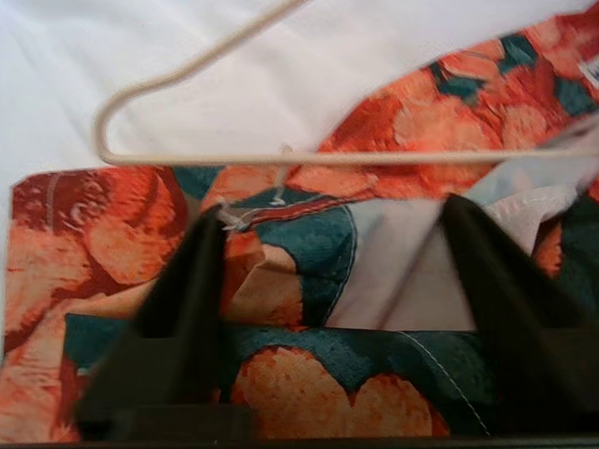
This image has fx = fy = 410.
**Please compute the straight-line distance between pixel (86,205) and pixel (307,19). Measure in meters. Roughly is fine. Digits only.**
0.14

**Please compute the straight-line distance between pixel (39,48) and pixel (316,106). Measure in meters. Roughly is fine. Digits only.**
0.13

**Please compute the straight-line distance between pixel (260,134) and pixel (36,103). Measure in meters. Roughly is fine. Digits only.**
0.10

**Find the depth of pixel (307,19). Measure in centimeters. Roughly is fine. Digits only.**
20

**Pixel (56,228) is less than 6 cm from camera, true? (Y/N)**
N.

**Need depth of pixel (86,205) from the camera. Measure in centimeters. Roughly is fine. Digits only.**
14

